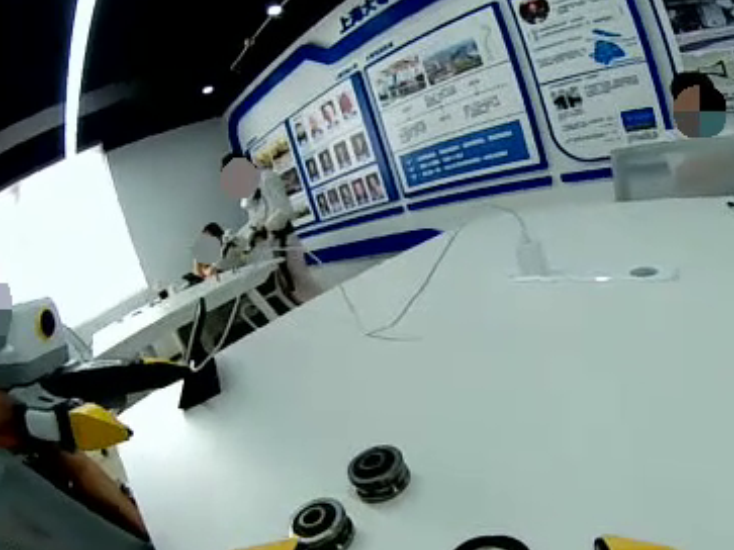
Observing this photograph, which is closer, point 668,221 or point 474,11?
point 668,221

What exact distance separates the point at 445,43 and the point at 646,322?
2.48 meters

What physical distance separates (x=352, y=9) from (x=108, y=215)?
9.783ft

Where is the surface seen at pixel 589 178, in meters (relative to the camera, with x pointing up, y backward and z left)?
(0.565, -2.069, -1.175)

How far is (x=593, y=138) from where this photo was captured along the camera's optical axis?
1957 millimetres

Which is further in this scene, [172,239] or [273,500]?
[172,239]

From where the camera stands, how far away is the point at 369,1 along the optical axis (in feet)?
8.48

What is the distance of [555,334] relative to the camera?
402 millimetres

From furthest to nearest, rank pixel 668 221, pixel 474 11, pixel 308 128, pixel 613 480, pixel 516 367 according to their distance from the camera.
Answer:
1. pixel 308 128
2. pixel 474 11
3. pixel 668 221
4. pixel 516 367
5. pixel 613 480

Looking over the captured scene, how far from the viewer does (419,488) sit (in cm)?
25.7

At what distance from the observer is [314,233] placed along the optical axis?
13.319ft

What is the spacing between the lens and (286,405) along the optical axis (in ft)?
1.52

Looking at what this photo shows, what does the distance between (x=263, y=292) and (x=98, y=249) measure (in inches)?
99.59

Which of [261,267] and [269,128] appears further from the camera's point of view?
[269,128]

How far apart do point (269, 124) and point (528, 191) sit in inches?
103.96

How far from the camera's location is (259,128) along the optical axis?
13.359ft

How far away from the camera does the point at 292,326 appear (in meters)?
0.79

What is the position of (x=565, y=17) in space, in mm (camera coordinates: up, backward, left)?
(1399, -1765, -924)

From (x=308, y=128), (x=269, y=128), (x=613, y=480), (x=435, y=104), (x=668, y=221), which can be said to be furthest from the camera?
(x=269, y=128)

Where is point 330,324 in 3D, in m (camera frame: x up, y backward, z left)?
(-0.082, -0.717, 0.062)

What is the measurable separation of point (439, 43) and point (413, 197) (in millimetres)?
1127

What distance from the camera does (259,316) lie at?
7.897 feet

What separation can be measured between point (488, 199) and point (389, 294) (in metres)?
2.03
